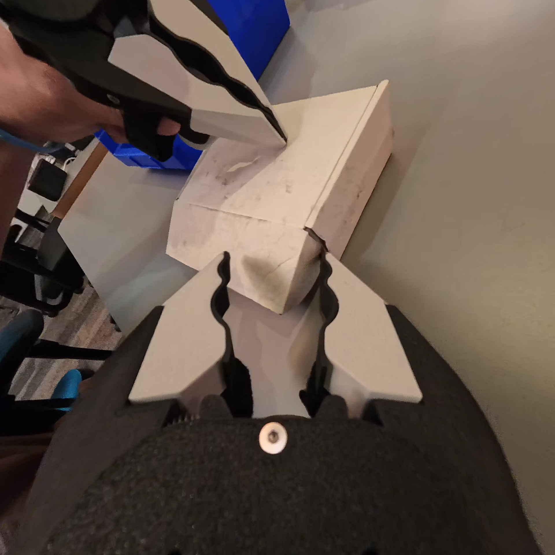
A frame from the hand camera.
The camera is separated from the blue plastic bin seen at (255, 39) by 310 millimetres.
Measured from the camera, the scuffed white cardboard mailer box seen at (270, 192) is 159 millimetres away.
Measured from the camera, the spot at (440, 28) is 204 millimetres away.
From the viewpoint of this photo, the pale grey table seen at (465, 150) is 156 millimetres away.
